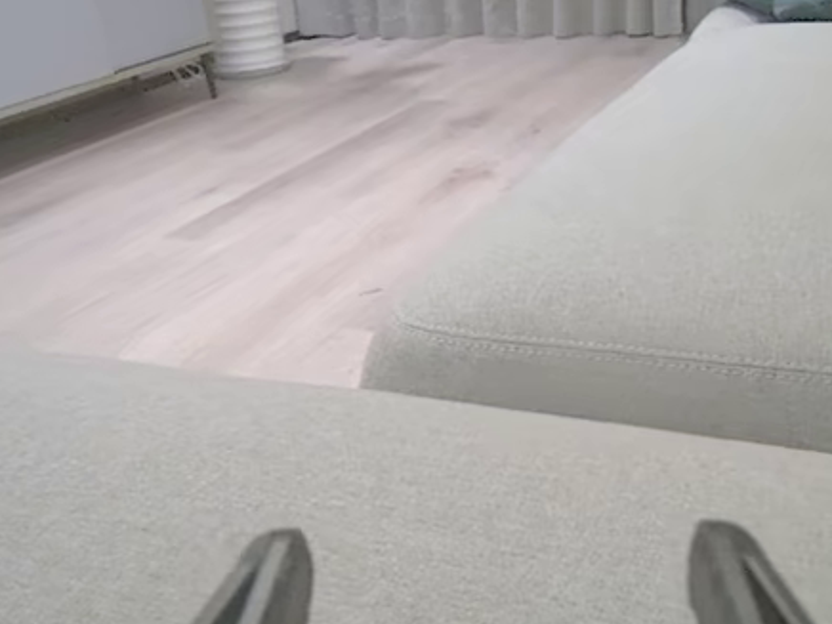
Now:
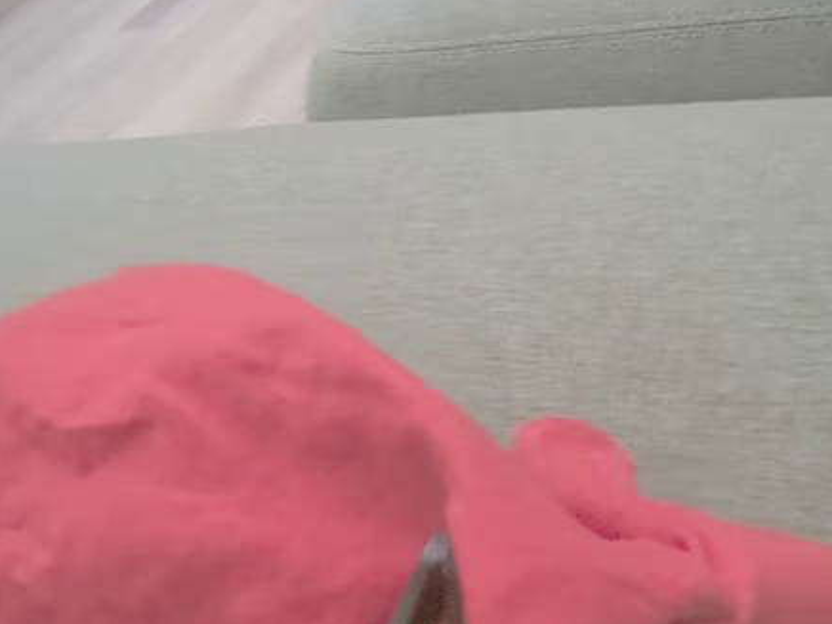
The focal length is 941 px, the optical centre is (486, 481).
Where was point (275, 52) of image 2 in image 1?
[311, 282]
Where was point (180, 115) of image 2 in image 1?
[212, 323]
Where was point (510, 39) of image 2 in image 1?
[568, 345]
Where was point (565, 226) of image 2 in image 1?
[644, 552]
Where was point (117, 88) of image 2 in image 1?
[156, 288]
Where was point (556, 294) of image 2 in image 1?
[640, 620]
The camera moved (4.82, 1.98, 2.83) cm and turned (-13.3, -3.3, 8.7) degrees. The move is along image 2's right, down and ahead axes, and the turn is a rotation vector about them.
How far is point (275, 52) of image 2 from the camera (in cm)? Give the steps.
Same point in image 1: (311, 282)
Lens distortion: small
Without the rotation = (311, 282) rotated by (13.3, 3.3, -8.7) degrees = (308, 69)
Disparity in x = 308 - 275 = 33 px
Pixels from centre = 308 - 486 = -178 px
Depth = (focal length × move right - pixels from centre × move ahead) / disparity = (941 × 4.82 - (-178) × 2.83) / 33 = (4535.62 - (-503.74)) / 33 = 5039.36 / 33 = 152.7 cm
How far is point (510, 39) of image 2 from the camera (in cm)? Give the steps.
Same point in image 1: (568, 345)
Lens distortion: small
Without the rotation = (568, 345) rotated by (13.3, 3.3, -8.7) degrees = (590, 93)
Disparity in x = 590 - 510 = 80 px
Pixels from centre = 590 - 486 = 104 px
Depth = (focal length × move right - pixels from centre × move ahead) / disparity = (941 × 4.82 - 104 × 2.83) / 80 = (4535.62 - 294.32) / 80 = 4241.3 / 80 = 53.0 cm
